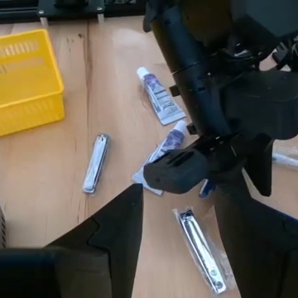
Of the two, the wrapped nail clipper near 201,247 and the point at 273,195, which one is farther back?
The point at 273,195.
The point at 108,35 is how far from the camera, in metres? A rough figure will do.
0.50 metres.
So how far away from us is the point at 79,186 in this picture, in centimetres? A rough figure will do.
30 centimetres.
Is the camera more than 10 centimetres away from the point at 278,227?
No.
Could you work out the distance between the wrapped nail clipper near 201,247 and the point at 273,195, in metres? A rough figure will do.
0.11 metres.
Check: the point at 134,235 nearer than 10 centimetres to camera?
Yes.
